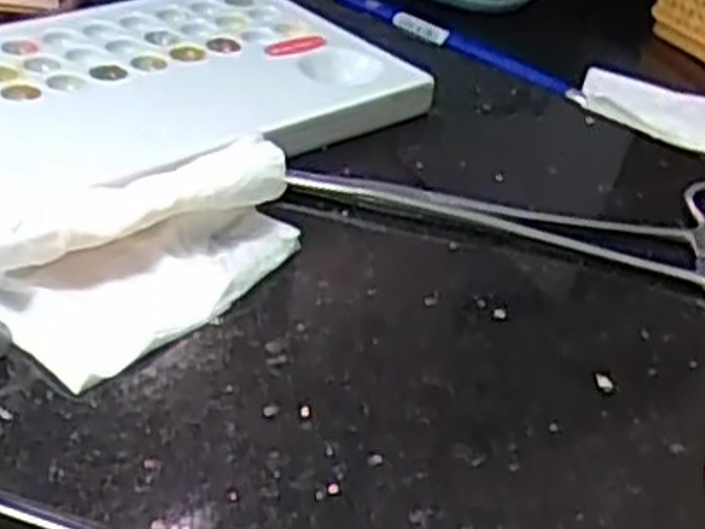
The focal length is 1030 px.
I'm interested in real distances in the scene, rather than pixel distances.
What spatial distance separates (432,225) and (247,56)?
8.9 centimetres

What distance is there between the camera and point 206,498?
18.0cm

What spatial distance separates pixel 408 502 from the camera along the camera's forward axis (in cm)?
18.7

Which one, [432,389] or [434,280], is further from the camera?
[434,280]

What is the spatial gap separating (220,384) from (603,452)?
0.076 meters

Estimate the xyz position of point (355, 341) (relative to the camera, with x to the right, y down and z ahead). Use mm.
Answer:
(0, 16, 222)

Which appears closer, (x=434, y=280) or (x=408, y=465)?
(x=408, y=465)

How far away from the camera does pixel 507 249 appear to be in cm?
26.1

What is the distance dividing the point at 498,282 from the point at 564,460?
2.29 inches

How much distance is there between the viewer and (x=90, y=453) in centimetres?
18.5

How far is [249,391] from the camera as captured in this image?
205mm

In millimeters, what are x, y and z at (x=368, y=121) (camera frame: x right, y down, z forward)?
(5, -41, 300)

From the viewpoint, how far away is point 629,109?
38.1 cm

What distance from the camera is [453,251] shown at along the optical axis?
10.19 inches

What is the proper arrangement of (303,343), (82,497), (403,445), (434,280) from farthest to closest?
(434,280) → (303,343) → (403,445) → (82,497)

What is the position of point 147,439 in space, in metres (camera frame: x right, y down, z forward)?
(-0.038, 0.033, 0.190)

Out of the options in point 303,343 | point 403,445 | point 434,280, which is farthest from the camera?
point 434,280

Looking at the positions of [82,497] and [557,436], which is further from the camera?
[557,436]

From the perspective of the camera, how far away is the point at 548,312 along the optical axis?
241 millimetres

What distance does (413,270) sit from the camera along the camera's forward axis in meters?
0.249

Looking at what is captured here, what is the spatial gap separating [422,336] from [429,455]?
36 millimetres

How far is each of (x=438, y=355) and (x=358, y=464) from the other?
0.039 meters
